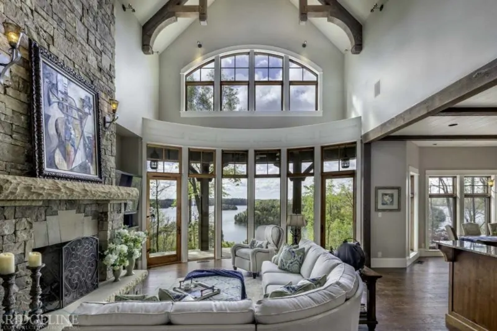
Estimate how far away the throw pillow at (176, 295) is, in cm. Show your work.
Endpoints: (157, 296), (193, 298)
True size ~ 30.7 cm
Size in the image = sqrt((193 - 157)**2 + (298 - 296)**2) = 36 px
Focal length ~ 310 px
Depth = focal length * true size / size in the image = 310 * 30.7 / 36 = 264.4 cm
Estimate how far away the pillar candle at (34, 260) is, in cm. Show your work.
Endpoints: (34, 251), (34, 267)
True size ~ 12.2 cm
Size in the image = 267 - 251 = 16 px
Depth = focal length * true size / size in the image = 310 * 12.2 / 16 = 236.4 cm
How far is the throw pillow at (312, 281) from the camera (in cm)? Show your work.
Endpoints: (297, 284), (326, 278)
True size ~ 28.5 cm
Size in the image = sqrt((326 - 297)**2 + (284 - 278)**2) = 30 px
Depth = focal length * true size / size in the image = 310 * 28.5 / 30 = 294.5 cm
